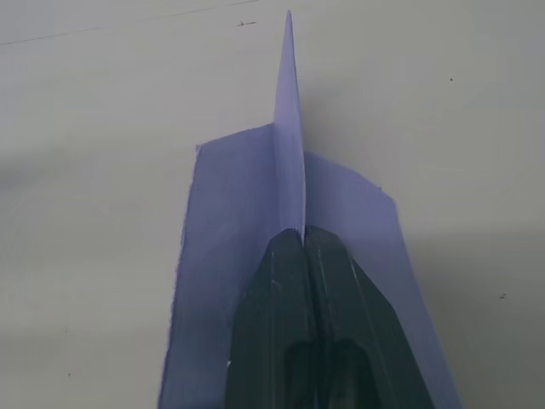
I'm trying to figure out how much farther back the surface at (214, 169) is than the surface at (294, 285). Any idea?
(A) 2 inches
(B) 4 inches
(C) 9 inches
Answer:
(A)
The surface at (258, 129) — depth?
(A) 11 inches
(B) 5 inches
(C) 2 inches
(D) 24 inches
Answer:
(B)
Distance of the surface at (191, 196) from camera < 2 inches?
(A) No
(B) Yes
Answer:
(A)
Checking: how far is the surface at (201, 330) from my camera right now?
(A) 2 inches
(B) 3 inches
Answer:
(B)
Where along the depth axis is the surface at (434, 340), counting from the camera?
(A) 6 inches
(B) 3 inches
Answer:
(B)
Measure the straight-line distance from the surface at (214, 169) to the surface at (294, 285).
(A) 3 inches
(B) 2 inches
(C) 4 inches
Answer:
(A)
